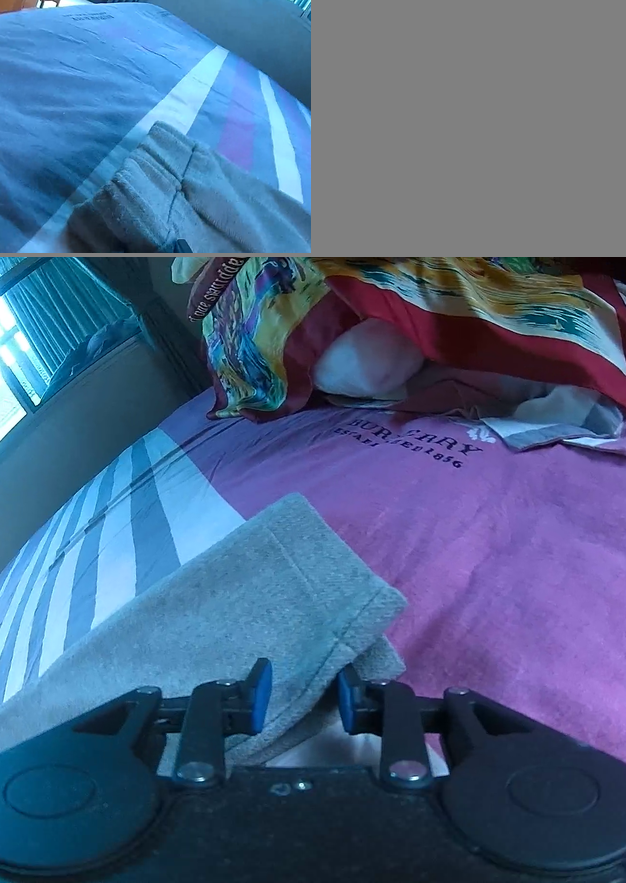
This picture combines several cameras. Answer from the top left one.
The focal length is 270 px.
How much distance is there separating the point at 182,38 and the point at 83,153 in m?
0.67

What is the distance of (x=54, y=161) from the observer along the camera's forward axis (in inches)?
7.88

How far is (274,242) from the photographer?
208 millimetres

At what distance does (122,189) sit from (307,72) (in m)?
1.91

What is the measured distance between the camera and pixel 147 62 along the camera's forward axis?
1.567 ft

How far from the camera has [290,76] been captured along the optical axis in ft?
5.60

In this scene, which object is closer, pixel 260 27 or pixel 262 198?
pixel 262 198

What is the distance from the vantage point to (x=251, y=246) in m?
0.20

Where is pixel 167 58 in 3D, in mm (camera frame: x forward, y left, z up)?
(558, -26, 143)

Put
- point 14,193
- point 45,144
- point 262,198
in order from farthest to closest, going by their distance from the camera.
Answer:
point 262,198 → point 45,144 → point 14,193

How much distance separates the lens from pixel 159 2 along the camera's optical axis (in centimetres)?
171.9

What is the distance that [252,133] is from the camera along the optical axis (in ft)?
1.49

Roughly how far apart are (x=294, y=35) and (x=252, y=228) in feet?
5.95

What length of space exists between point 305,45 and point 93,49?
5.639 feet

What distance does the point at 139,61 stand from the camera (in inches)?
18.21

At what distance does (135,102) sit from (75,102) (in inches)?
3.21

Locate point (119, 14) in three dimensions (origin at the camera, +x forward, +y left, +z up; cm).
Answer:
(67.8, 9.4, 30.0)

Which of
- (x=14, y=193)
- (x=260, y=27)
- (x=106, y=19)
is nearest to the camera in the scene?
(x=14, y=193)

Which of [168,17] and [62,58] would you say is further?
[168,17]

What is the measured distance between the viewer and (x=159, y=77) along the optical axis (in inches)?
17.46

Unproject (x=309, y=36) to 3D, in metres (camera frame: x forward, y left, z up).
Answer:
(1.606, -1.039, 0.672)

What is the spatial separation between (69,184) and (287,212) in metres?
0.23

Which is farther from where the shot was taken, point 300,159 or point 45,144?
point 300,159
